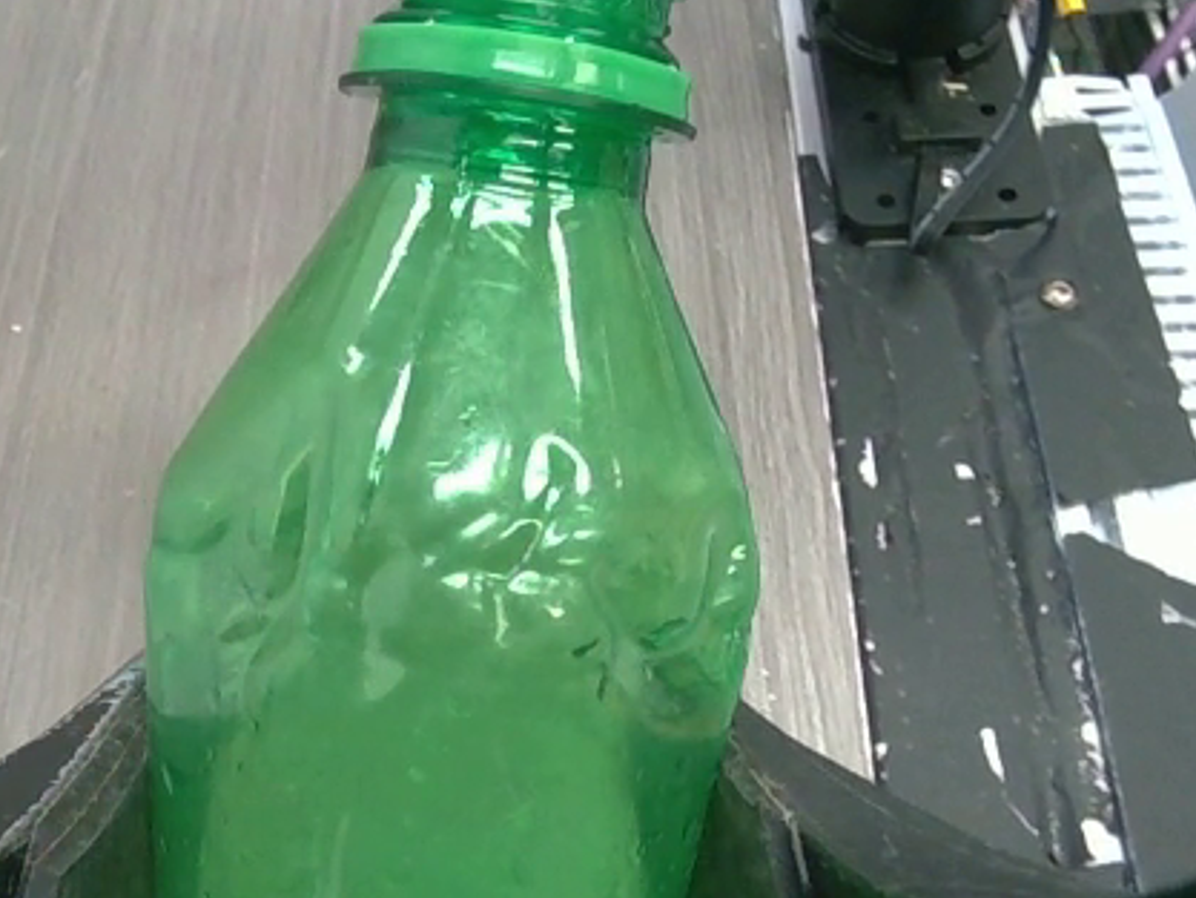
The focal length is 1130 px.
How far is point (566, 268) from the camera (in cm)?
9.5
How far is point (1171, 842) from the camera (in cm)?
28.9
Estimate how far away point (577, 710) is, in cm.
9.3
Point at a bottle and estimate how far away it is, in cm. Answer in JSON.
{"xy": [454, 566], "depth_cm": 9.0}
